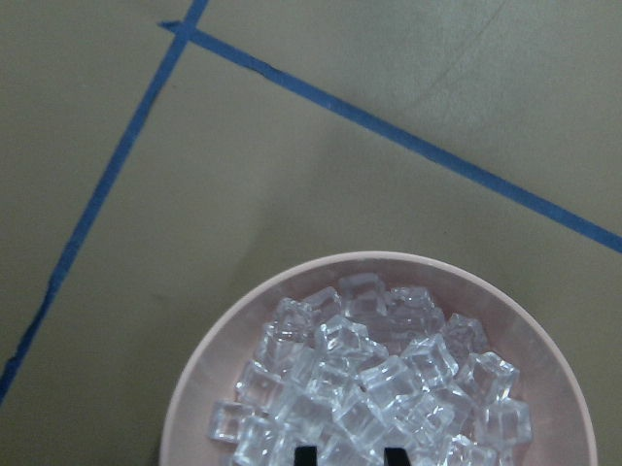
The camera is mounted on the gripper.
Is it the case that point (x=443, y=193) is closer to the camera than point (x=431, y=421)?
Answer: no
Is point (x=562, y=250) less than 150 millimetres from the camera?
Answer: no
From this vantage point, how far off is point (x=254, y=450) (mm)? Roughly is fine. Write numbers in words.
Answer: two hundred forty-three millimetres
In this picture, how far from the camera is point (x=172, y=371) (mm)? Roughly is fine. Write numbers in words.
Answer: three hundred seven millimetres
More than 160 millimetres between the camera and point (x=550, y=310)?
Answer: yes
